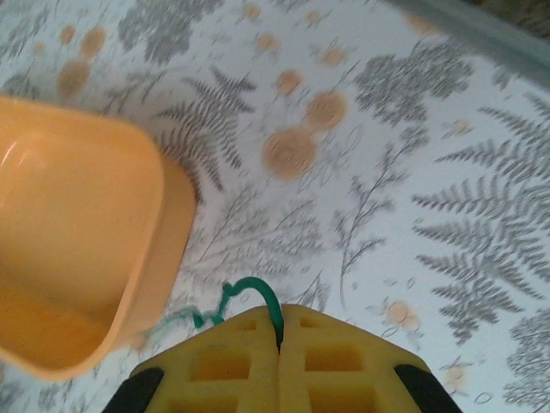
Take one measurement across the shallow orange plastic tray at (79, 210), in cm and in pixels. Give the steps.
Physical size ≈ 16.3 cm
Edge pixels: (81, 112), (81, 372)
Size in the image = 372 − 112 = 260 px
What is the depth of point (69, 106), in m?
0.351
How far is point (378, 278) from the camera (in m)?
0.234
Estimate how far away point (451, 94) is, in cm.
24.6
